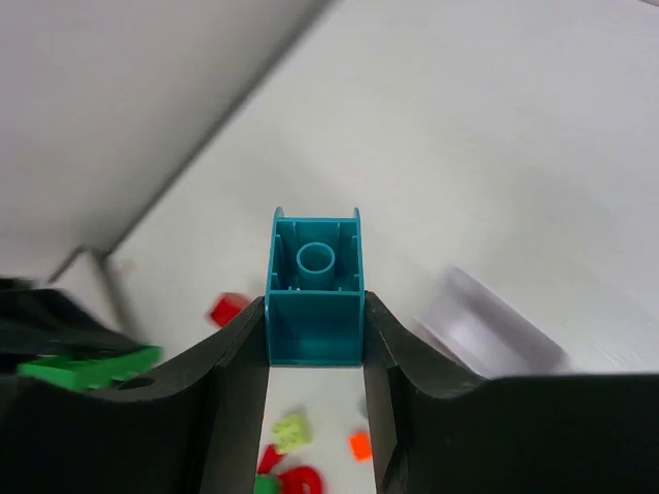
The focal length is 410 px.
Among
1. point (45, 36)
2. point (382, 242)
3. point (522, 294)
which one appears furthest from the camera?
point (45, 36)

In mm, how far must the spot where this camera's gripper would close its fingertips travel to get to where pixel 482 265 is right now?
298

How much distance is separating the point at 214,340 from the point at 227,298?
37.8cm

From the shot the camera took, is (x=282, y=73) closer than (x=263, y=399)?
No

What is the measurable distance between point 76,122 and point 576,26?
25.65 inches

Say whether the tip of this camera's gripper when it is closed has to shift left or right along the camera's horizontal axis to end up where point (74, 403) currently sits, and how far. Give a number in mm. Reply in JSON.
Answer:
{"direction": "left", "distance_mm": 20}

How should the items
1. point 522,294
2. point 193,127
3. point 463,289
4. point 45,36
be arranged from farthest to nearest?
point 193,127, point 45,36, point 522,294, point 463,289

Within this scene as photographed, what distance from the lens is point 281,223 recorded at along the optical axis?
0.149m

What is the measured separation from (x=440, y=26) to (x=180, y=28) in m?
0.369

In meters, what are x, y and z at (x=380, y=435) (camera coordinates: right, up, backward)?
(0.011, -0.040, -0.088)

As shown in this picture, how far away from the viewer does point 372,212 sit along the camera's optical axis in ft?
1.568

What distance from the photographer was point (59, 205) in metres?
0.644

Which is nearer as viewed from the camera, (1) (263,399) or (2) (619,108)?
(1) (263,399)

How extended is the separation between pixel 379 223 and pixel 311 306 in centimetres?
34.5

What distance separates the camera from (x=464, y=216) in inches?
16.78

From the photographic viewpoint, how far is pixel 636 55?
1.295 feet

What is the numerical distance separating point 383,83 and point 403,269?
0.251m

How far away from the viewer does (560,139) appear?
1.328 ft

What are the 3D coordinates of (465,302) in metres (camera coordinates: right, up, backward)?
(0.116, -0.045, -0.351)

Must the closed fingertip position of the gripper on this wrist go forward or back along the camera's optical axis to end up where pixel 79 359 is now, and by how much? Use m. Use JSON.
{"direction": "forward", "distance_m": 0.066}

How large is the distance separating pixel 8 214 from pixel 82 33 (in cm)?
29.3

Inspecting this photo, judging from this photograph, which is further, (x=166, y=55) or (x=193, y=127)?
(x=193, y=127)

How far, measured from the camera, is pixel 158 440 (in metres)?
0.053

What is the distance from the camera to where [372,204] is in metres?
0.481

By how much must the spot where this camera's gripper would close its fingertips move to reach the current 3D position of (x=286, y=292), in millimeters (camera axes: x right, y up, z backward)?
(-9, 5, 18)

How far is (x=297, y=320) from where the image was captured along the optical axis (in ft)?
0.447

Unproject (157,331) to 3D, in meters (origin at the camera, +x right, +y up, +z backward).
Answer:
(-0.249, -0.117, -0.578)
